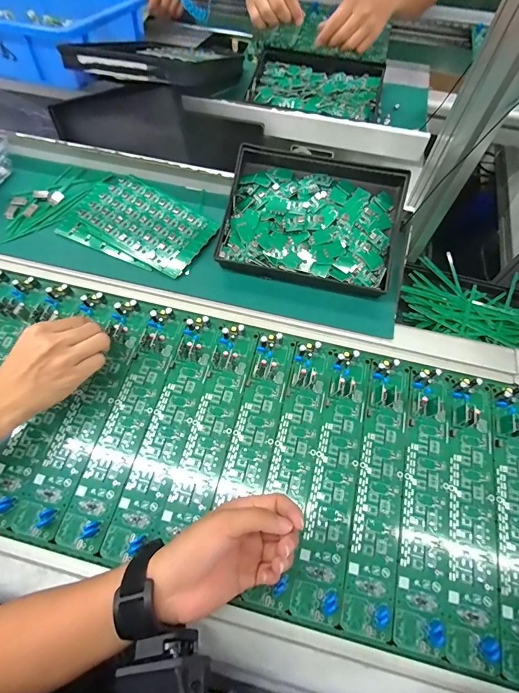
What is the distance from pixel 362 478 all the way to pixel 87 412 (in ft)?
1.044

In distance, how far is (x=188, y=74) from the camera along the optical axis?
1.563 ft

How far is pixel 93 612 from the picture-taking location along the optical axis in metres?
0.277

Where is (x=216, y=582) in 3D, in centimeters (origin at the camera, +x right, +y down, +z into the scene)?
(-3.3, 18.1, 27.1)

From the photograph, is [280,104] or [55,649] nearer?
[55,649]

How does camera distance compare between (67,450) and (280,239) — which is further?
(280,239)

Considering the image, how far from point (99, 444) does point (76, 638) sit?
0.171 metres

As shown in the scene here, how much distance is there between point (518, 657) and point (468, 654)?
43 millimetres

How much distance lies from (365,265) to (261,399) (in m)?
0.217

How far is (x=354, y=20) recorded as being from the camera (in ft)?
1.981

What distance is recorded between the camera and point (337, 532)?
0.356 m

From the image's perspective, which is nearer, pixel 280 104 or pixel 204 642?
pixel 204 642

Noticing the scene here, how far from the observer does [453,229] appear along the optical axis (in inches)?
42.51

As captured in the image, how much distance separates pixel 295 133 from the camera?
0.586 m

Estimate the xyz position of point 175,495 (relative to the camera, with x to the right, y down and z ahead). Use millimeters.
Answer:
(-88, 156, 370)

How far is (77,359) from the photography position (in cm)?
36.3

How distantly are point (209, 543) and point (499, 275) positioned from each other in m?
0.758

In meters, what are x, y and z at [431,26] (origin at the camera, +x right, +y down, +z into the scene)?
(0.398, -0.739, 0.799)

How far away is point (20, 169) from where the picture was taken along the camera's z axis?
0.551m

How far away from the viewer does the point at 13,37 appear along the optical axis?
50.5cm

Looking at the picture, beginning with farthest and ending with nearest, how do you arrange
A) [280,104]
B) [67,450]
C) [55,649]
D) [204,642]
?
[280,104] → [67,450] → [204,642] → [55,649]

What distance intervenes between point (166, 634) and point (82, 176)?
60.1 cm

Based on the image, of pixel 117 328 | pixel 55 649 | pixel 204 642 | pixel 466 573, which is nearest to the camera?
pixel 55 649
